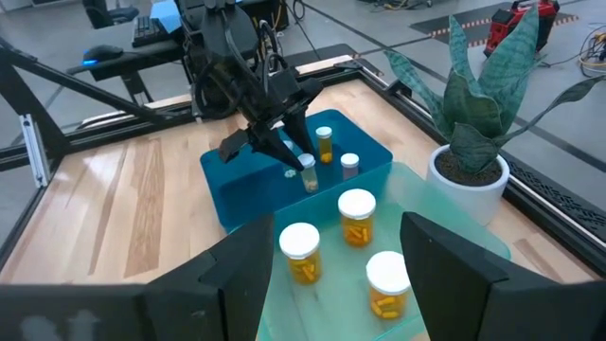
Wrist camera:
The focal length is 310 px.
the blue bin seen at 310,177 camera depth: 46.7 centimeters
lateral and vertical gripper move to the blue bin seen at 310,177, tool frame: 0.6 centimeters left / 11.4 centimeters down
